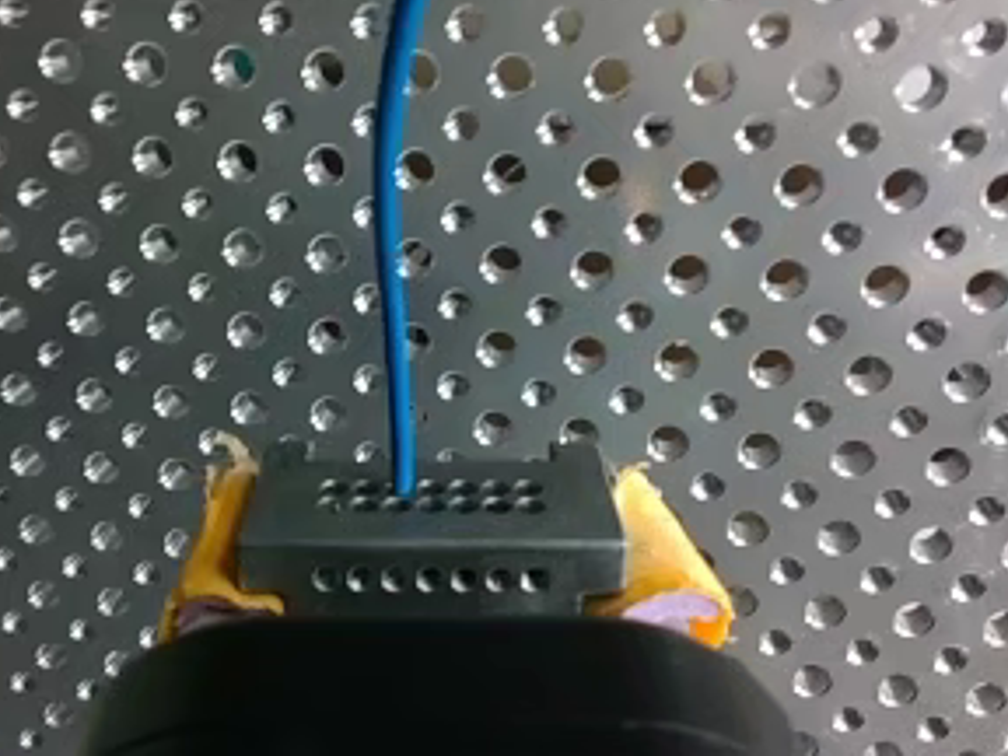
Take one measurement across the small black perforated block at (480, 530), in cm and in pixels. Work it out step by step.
True span ≈ 4.3 cm
Endpoints: (243, 530), (621, 530)
Span in pixels = 621 - 243 = 378 px
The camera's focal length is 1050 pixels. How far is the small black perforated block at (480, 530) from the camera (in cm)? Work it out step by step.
Distance = focal length · true span / span in pixels = 1050 · 4.3 / 378 = 11.9 cm
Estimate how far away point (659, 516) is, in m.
0.133
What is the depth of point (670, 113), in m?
0.216
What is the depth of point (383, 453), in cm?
25.5
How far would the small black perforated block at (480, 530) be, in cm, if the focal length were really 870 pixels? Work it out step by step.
Distance = focal length · true span / span in pixels = 870 · 4.3 / 378 = 9.9 cm
